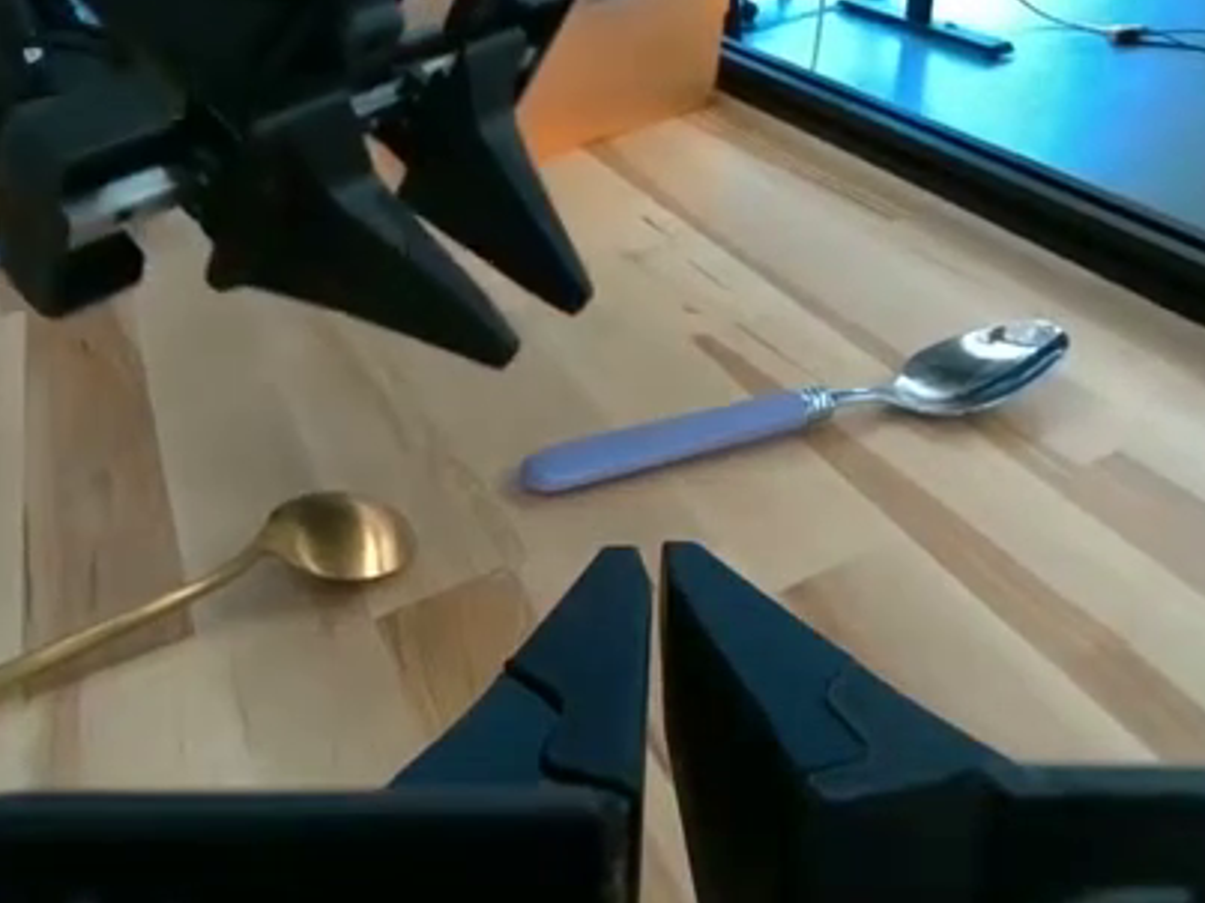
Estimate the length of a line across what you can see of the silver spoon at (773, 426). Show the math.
Actual span ≈ 16.4 cm
Edges: (533, 493), (1069, 344)
Apparent span = √((1069 - 533)² + (493 - 344)²) = 556 px
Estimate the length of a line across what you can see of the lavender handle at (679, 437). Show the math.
Actual span ≈ 8.9 cm
Edges: (520, 478), (810, 405)
Apparent span = √((810 - 520)² + (478 - 405)²) = 299 px
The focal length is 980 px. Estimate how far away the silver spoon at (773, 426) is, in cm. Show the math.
Distance = focal length × actual span / apparent span = 980 × 16.4 / 556 = 28.9 cm
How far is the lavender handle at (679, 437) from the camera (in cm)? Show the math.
Distance = focal length × actual span / apparent span = 980 × 8.9 / 299 = 29.2 cm
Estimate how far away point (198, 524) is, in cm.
29.2
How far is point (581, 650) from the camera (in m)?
0.077
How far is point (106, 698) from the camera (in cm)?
24.2
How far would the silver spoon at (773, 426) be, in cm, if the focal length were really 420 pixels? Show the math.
Distance = focal length × actual span / apparent span = 420 × 16.4 / 556 = 12.4 cm
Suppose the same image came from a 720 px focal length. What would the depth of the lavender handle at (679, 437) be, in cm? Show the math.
Distance = focal length × actual span / apparent span = 720 × 8.9 / 299 = 21.4 cm
